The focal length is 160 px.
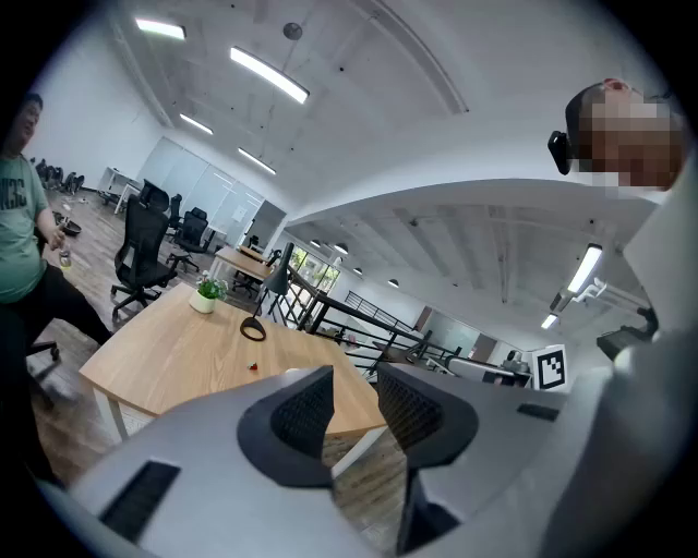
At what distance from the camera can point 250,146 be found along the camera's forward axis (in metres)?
3.701

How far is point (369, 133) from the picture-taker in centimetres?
217.2

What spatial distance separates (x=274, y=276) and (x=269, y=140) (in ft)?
16.697

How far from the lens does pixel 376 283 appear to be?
6945 mm

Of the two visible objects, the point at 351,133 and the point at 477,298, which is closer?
the point at 351,133

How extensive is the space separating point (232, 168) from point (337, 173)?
10.892 ft

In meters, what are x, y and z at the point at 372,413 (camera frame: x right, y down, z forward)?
(0.100, 0.632, 0.657)

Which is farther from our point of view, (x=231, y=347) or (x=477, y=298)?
(x=477, y=298)

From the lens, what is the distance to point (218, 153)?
334.6 cm

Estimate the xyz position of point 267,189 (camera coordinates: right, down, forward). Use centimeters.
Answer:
(-268.4, -297.4, 455.6)

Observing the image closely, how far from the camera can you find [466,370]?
19.6 cm

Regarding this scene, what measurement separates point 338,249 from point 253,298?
296.8 cm

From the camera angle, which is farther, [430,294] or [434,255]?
[430,294]

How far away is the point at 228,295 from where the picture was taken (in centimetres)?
251.6

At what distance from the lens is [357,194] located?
2.007m

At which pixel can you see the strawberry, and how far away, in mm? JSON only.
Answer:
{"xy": [253, 367], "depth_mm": 544}

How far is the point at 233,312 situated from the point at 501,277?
5233mm

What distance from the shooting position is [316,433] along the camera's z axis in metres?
0.080
